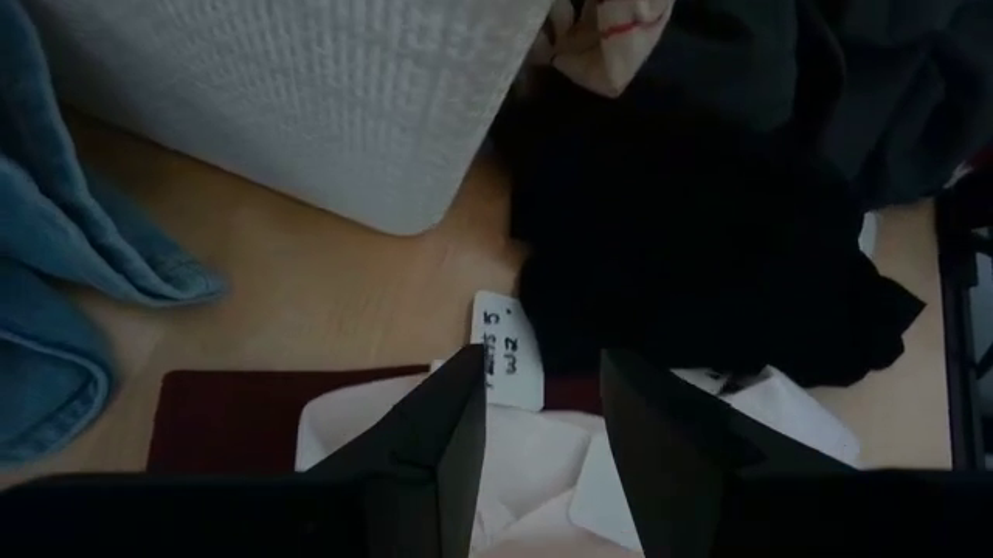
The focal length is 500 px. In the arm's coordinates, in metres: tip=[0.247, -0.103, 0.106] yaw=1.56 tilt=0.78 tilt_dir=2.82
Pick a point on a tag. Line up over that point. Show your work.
Tag: at (505, 349)
Where the gripper would land: (449, 426)
Error right in the image ≈ 0.022 m
Error up in the image ≈ 0.033 m
Image right, in the arm's axes = (cos(yaw), sin(yaw)) = (cos(1.56), sin(1.56)) = (0.011, 1.000)
Image up, in the arm's axes = (-sin(yaw), cos(yaw)) = (-1.000, 0.011)
Move = error right * image right + error up * image up = 0.022 * (0.011, 1.000) + 0.033 * (-1.000, 0.011) = (-0.033, 0.022) m
Target = tip + move = (0.247, -0.103) + (-0.033, 0.022) = (0.214, -0.081) m
Distance to move = sqrt((-0.033)^2 + 0.022^2) = 0.040 m
Already lined up (within 0.02 m)? 0.040 >= 0.02, so no
